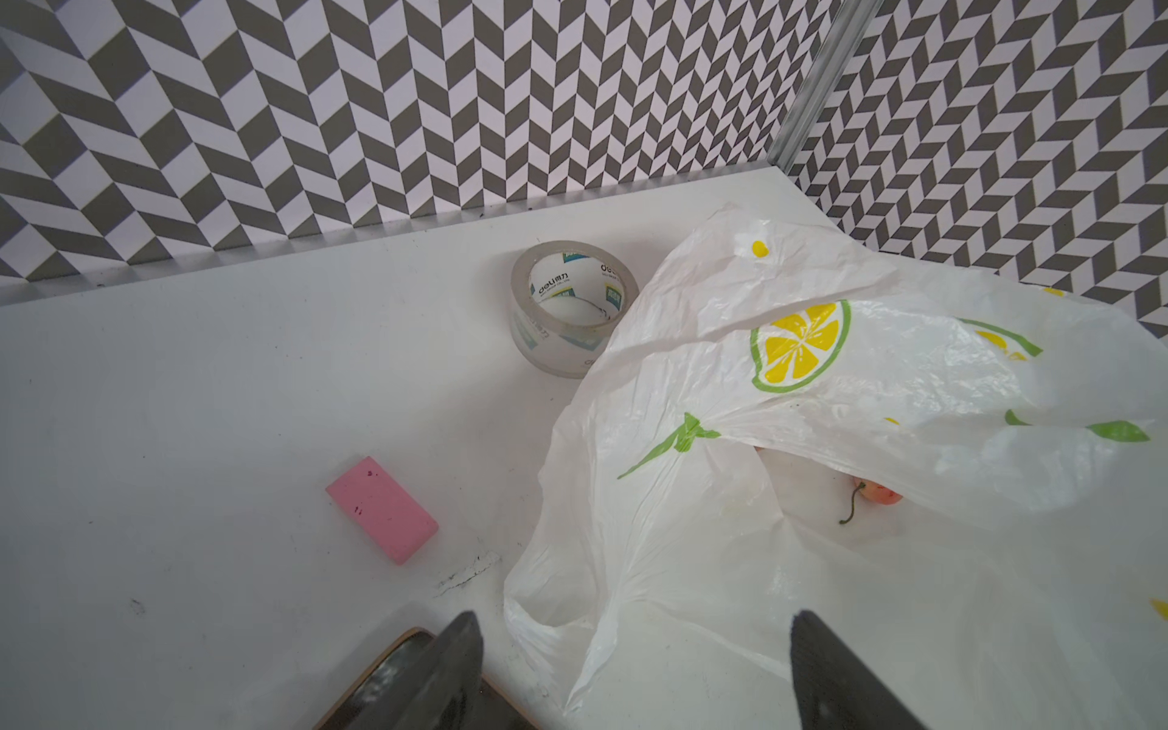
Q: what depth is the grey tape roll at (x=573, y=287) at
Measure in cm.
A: 37.3 centimeters
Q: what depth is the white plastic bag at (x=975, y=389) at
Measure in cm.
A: 22.9 centimeters
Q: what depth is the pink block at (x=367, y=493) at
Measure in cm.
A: 24.3 centimeters
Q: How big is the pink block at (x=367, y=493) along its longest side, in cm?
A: 6.1 centimeters
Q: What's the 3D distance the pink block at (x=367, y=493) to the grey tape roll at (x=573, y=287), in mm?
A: 225 millimeters
